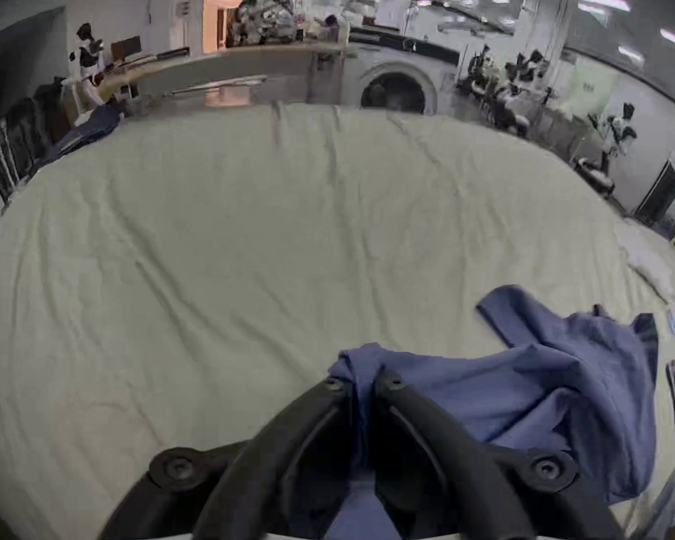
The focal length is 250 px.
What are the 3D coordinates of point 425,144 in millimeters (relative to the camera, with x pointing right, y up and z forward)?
(195, 281, 489)

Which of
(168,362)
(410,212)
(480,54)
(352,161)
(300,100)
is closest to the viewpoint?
(168,362)

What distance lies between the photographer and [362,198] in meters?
0.334

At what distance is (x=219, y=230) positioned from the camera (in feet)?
0.897

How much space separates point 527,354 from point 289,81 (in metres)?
1.318

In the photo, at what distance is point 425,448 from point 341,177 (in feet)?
1.188

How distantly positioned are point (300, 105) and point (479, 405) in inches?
29.68

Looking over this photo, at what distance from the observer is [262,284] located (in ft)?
0.780

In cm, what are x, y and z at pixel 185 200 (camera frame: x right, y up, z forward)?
(-21.2, 9.2, 29.9)

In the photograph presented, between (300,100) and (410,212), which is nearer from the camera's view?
(410,212)

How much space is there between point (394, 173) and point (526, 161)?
52.4 centimetres

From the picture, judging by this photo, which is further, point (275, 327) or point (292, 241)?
point (292, 241)

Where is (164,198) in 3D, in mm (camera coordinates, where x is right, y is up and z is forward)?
(-251, 97, 297)

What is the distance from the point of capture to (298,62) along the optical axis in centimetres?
85.0

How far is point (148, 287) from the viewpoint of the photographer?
21.4 centimetres

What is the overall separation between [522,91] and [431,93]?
11.249 ft

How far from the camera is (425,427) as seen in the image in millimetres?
68

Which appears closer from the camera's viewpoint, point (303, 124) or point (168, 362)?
point (168, 362)

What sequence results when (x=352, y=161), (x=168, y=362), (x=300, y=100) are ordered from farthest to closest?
1. (x=300, y=100)
2. (x=352, y=161)
3. (x=168, y=362)

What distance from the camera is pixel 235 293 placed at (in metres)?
0.228

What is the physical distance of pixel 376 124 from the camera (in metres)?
0.540

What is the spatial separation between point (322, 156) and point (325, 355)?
331mm

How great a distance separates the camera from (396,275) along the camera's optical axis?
0.853 ft
